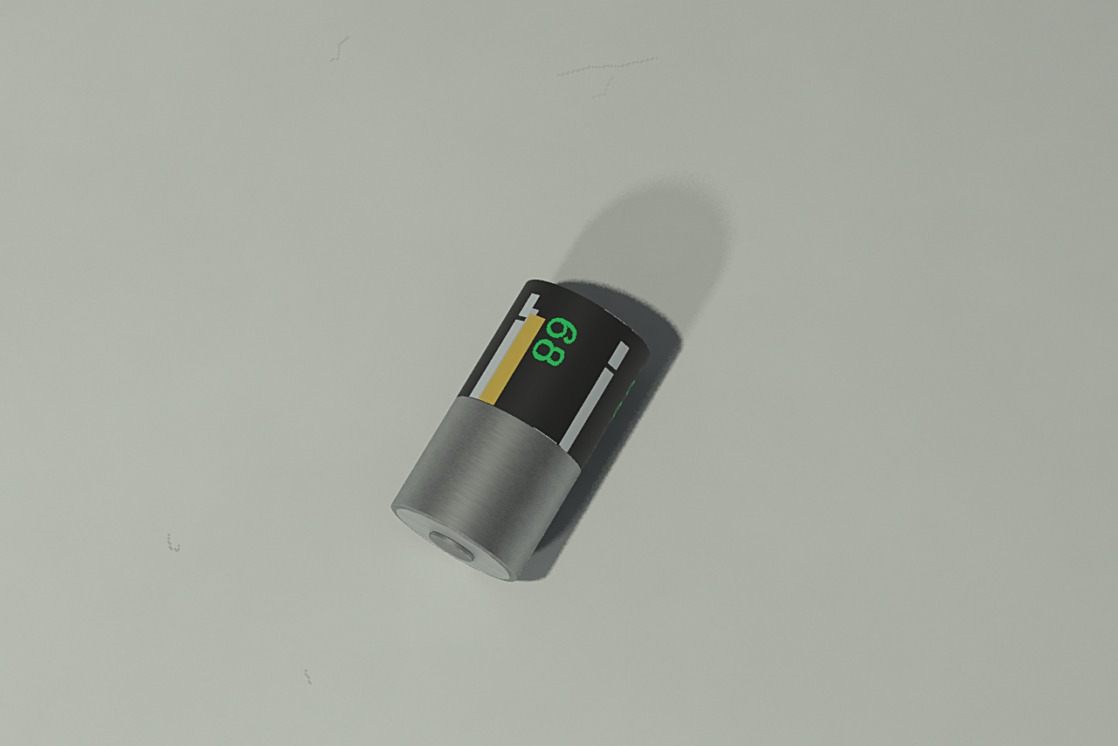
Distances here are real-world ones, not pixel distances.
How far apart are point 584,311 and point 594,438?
2.9cm

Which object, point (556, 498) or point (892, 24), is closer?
point (556, 498)

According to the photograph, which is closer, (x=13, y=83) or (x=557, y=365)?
(x=557, y=365)

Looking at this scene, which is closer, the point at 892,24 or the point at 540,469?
the point at 540,469

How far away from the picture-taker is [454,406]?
796 mm

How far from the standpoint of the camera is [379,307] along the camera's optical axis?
0.826 metres

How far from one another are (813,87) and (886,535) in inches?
4.32

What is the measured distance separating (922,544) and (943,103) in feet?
0.351

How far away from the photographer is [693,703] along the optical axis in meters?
0.803

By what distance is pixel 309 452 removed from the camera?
817 mm

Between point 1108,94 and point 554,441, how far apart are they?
164 mm

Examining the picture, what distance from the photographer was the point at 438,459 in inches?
31.01

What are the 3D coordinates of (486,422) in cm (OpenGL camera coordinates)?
(-1.6, -1.1, -78.6)

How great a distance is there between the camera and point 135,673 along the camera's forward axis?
0.804 meters

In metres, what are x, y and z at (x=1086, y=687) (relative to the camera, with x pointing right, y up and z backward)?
(0.120, -0.072, -0.804)

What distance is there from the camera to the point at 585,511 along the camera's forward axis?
2.671 ft

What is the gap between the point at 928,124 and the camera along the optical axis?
0.838 metres

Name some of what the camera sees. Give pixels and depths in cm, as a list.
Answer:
- battery [521, 429]: 78.5 cm
